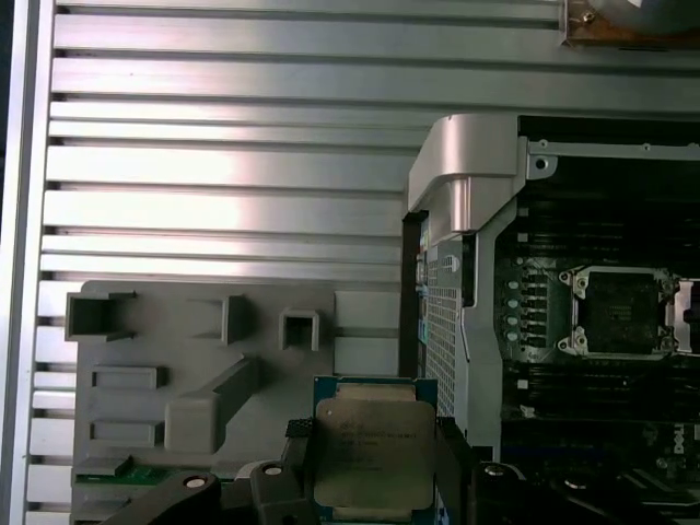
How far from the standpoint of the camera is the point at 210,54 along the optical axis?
385 millimetres

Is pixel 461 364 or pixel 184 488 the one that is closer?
pixel 184 488

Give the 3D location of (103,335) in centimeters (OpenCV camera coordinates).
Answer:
(-18.9, 5.3, 33.2)

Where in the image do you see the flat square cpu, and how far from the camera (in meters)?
[372, 455], 0.152 meters

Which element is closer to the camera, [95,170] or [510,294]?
[510,294]

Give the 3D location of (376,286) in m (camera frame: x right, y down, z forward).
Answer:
(0.025, 0.016, 0.376)

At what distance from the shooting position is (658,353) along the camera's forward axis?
0.348 meters

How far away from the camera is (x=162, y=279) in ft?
1.236

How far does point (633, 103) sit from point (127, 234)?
462 mm

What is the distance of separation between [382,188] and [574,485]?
300 millimetres

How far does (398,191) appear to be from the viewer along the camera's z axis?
1.241 ft

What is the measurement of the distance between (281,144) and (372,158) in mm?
80

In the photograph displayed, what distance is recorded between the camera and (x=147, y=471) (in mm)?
353

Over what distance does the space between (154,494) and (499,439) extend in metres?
0.159

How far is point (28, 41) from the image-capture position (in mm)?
387

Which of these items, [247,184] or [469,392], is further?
[247,184]

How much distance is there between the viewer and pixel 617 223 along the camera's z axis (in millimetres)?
353

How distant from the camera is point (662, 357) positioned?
348 millimetres
